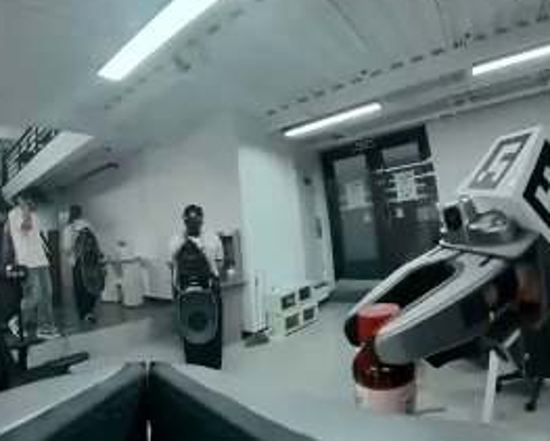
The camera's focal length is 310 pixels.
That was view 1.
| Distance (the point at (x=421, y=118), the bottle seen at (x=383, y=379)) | 18 ft |
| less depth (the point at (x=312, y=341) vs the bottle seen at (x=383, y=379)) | The bottle seen at (x=383, y=379) |
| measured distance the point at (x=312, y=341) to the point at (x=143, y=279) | 9 ft |
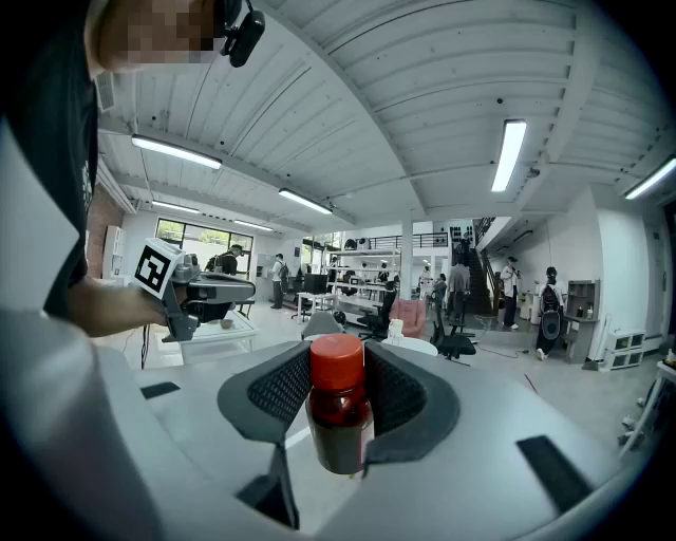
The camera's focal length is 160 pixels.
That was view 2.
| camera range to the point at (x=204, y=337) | 3 ft |
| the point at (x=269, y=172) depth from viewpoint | 8 ft |
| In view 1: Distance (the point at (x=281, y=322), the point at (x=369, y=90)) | 10 ft |
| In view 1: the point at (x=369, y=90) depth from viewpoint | 13 ft |
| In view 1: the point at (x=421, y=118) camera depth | 16 ft |
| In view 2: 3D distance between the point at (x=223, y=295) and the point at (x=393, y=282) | 9 ft |
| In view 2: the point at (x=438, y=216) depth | 10 ft |
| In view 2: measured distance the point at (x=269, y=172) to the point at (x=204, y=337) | 9 ft |
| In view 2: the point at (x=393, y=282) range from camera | 9 ft |
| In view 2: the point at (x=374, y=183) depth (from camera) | 9 ft |
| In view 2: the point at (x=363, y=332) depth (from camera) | 11 ft |
